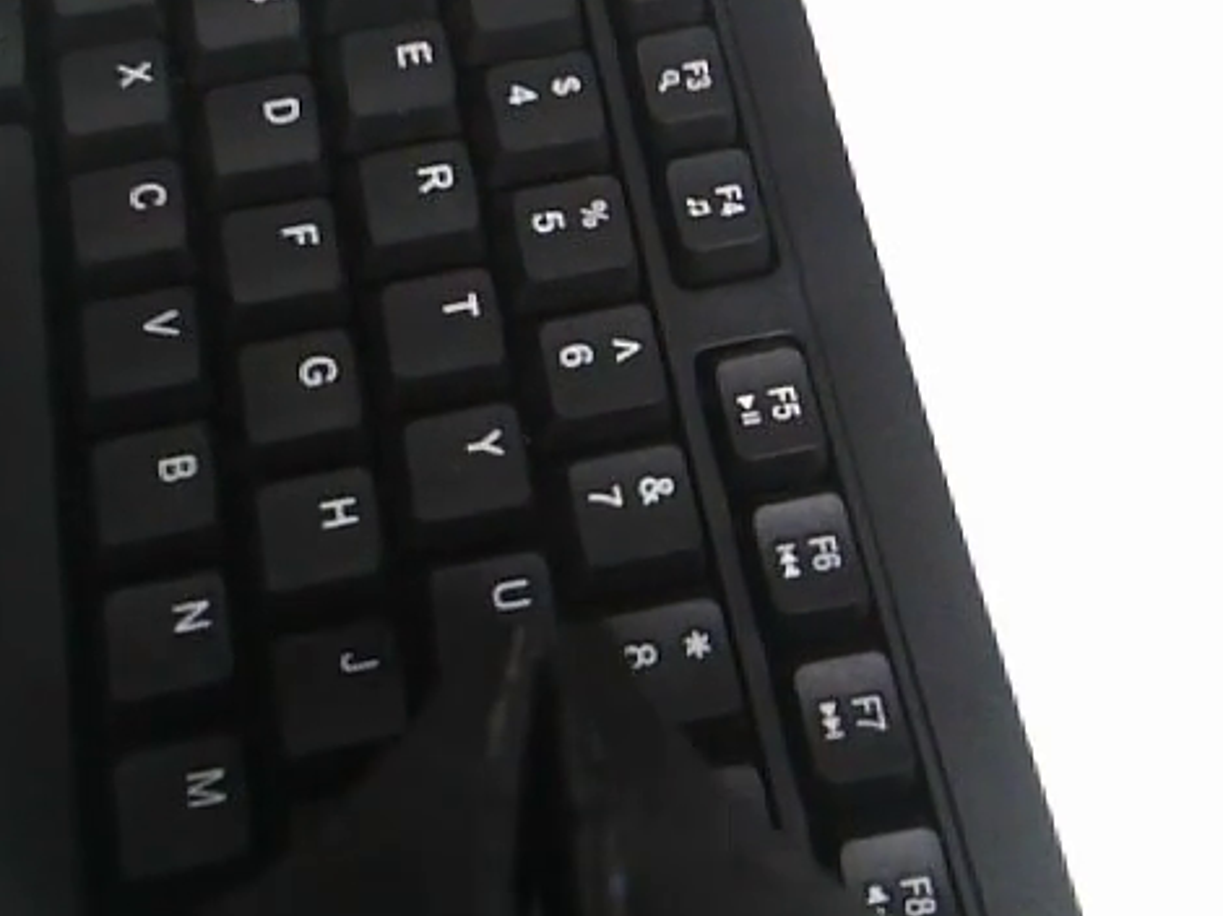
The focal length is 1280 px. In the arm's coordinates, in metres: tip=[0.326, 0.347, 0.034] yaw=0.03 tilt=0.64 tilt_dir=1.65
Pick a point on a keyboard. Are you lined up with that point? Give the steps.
Keyboard: pixel (336, 279)
Spot straight below the gripper: (539, 787)
Offset right in the image ≈ -0.027 m
Offset up in the image ≈ 0.063 m
Image right, in the arm's axes = (cos(yaw), sin(yaw)) = (cos(0.03), sin(0.03)) = (1.000, 0.030)
Image up, in the arm's axes = (-sin(yaw), cos(yaw)) = (-0.030, 1.000)
Move = offset right × image right + offset up × image up = -0.027 × (1.000, 0.030) + 0.063 × (-0.030, 1.000) = (-0.029, 0.062) m
New position = tip + move = (0.326, 0.347) + (-0.029, 0.062) = (0.297, 0.409) m
Length of the move = √((-0.029)² + 0.062²) = 0.068 m
Lined up (within 0.02 m)? 0.068 ≥ 0.02, so no
